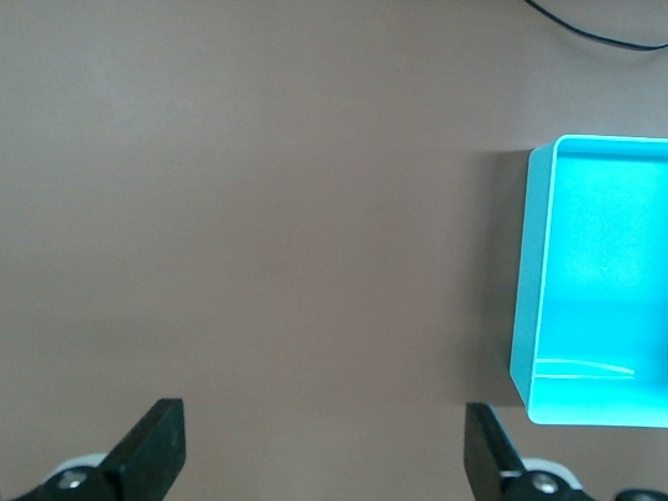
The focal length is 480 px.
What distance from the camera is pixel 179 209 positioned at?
61.0 centimetres

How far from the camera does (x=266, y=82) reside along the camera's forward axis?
57.8 centimetres

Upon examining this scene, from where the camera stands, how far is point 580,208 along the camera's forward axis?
58.6 centimetres

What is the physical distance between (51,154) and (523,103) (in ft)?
1.92

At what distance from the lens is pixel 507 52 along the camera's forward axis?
55.7 centimetres

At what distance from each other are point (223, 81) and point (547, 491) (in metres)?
0.57

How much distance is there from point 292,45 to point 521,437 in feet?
1.94

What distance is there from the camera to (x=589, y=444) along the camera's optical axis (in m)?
0.64

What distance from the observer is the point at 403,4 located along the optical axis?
0.55 metres

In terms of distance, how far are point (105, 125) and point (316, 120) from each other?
0.26 m

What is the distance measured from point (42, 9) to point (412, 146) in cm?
47.0

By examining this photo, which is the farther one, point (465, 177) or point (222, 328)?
point (222, 328)

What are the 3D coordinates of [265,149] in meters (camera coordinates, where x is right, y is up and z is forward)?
(-0.084, 0.125, 0.592)

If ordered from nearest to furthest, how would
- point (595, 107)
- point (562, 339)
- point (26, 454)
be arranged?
point (595, 107) → point (562, 339) → point (26, 454)

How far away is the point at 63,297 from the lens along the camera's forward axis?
637mm

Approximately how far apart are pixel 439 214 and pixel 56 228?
485 mm

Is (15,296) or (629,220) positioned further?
(15,296)

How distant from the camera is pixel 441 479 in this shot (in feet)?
2.16

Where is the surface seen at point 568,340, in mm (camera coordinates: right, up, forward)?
(310, -119, 617)

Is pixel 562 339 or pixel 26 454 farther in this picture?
pixel 26 454

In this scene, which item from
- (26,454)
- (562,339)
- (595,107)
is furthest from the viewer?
(26,454)

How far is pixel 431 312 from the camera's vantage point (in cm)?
61.8

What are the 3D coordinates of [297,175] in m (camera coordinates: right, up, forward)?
(-0.044, 0.094, 0.595)
